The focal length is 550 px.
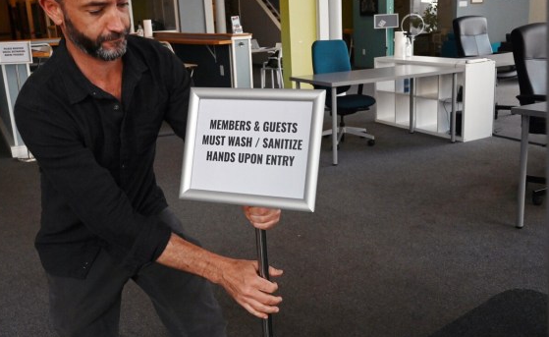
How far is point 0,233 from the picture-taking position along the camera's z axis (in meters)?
3.58

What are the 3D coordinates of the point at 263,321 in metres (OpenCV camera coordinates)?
(-0.03, 0.38, 1.39)

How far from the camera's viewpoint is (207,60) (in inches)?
319

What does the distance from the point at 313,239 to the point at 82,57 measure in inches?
82.2

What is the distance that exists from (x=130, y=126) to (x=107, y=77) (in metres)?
0.14

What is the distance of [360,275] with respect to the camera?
2.75 metres

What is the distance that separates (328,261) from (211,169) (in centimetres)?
187

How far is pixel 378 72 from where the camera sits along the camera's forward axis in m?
5.22

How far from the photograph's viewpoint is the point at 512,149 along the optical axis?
4.96 metres

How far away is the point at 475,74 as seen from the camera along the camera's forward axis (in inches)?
203

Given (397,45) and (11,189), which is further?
(397,45)

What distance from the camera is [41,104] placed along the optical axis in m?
1.29

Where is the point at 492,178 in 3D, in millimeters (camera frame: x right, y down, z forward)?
(1658, 74, 4185)

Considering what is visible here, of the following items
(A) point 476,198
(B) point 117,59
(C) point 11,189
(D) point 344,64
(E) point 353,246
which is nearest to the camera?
(B) point 117,59

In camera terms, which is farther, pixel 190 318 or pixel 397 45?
pixel 397 45

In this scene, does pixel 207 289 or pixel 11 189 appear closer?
pixel 207 289

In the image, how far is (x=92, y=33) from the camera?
128cm

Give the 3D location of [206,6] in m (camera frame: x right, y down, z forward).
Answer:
(-1.43, -3.41, 11.53)

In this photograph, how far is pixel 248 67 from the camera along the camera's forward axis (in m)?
7.45

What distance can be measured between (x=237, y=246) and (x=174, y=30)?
30.3 ft

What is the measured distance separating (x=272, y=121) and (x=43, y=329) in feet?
6.11

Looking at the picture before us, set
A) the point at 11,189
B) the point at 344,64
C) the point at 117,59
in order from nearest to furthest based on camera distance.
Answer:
the point at 117,59 → the point at 11,189 → the point at 344,64

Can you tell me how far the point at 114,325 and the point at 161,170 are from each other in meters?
3.43
